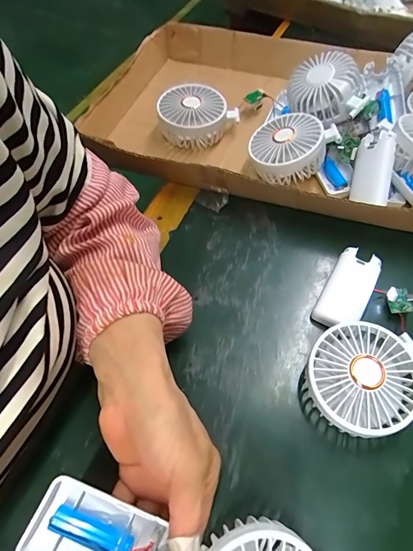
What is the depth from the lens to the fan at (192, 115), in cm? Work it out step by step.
Edge pixels: (157, 115), (239, 115)
Physical span across the view: about 10.8 cm
Span in pixels = 239 - 157 = 82 px
Focal length: about 350 px
Distance from the camera = focal length * physical span / span in pixels = 350 * 10.8 / 82 = 46.1 cm
